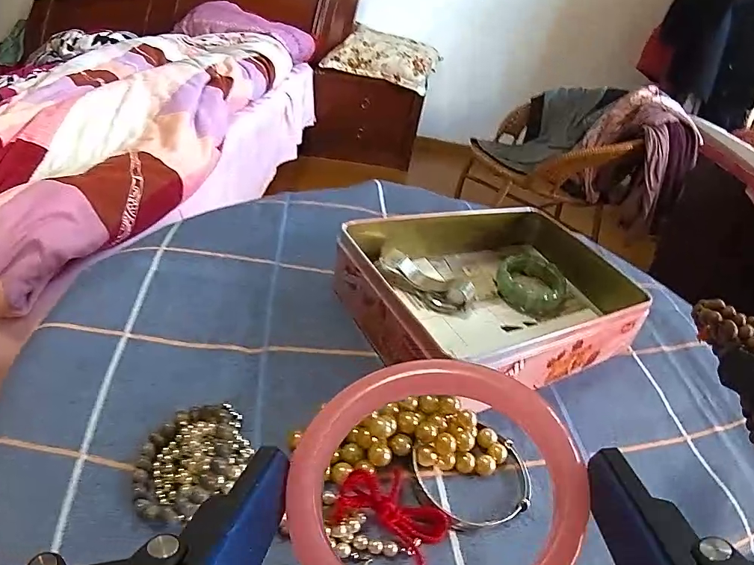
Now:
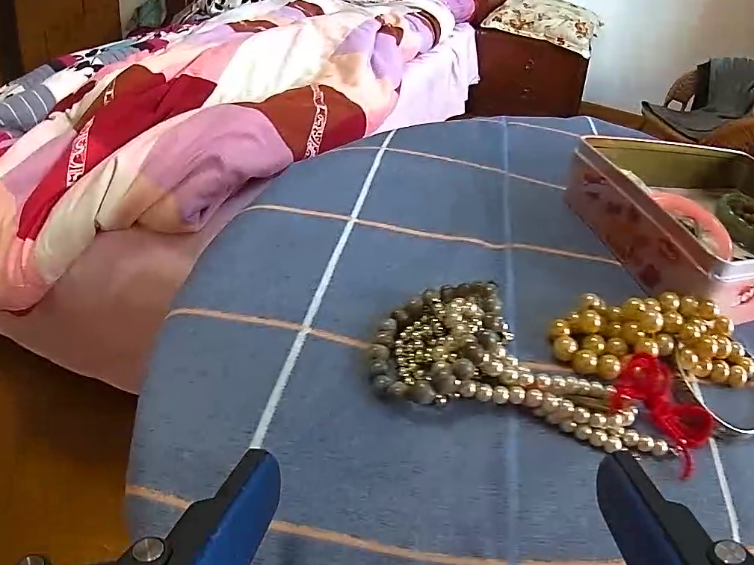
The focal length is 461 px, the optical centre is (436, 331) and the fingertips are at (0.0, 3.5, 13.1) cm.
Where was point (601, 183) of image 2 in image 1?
[357, 276]
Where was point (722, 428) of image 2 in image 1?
[458, 523]
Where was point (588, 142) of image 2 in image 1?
[348, 230]
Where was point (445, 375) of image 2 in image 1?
[183, 501]
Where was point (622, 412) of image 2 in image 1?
[348, 521]
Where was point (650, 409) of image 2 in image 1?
[379, 514]
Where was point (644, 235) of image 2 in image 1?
[392, 329]
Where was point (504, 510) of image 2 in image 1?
out of view
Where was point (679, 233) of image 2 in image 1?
[418, 331]
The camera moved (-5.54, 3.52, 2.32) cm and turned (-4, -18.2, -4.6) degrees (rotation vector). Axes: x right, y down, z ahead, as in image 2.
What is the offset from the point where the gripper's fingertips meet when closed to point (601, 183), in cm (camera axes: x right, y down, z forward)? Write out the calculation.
In image 1: (357, 276)
Lens distortion: too large to triangulate
Depth by eye ≈ 25.9 cm
Right of the camera ≈ 10.0 cm
Down from the camera ≈ -9.0 cm
Offset = (right, down, depth) - fingertips = (10.0, -9.0, 25.9) - (0.0, 3.5, 13.1) = (10.0, -12.5, 12.8) cm
If I closed now, would that point be between the fingertips? no
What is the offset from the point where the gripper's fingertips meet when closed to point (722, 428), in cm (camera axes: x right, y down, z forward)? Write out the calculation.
In image 1: (458, 523)
Lens distortion: too large to triangulate
Depth by eye ≈ 16.7 cm
Right of the camera ≈ 12.2 cm
Down from the camera ≈ 4.1 cm
Offset = (right, down, depth) - fingertips = (12.2, 4.1, 16.7) - (0.0, 3.5, 13.1) = (12.2, 0.6, 3.6) cm
If I closed now, would that point be between the fingertips? no
